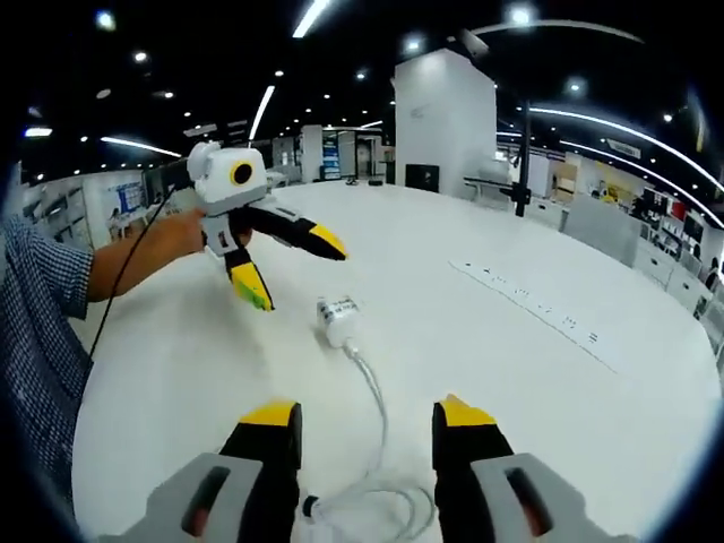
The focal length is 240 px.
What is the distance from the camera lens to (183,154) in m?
4.477

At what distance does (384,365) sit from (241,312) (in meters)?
0.187

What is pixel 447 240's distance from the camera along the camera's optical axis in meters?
0.491

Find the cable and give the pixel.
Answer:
[378, 395]

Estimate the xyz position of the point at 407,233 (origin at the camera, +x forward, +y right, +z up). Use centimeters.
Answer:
(52.4, 9.6, 11.8)

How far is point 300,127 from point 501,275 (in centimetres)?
694.3

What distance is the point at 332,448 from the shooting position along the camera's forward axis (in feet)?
0.437

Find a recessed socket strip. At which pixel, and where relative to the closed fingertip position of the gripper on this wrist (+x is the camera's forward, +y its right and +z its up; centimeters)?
[533,299], offset (15.7, 23.4, 3.6)

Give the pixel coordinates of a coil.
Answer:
(373, 503)

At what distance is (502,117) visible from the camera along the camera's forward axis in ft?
11.255

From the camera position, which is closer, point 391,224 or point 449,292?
point 449,292

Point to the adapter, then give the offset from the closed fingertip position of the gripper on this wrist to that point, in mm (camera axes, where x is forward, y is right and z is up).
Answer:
(335, 317), offset (80, -37, 28)

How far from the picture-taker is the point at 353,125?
17.902 ft

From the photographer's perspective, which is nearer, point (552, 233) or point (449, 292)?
point (449, 292)

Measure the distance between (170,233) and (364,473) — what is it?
0.331 m

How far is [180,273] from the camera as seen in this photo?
37.7 cm

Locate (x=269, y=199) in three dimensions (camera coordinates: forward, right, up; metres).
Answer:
(0.254, -0.113, 0.102)

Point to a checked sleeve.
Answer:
(45,294)

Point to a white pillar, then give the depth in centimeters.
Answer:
[444, 112], 206.3 centimeters

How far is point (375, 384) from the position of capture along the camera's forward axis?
183mm

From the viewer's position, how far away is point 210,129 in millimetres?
4212

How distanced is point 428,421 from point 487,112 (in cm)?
349.3
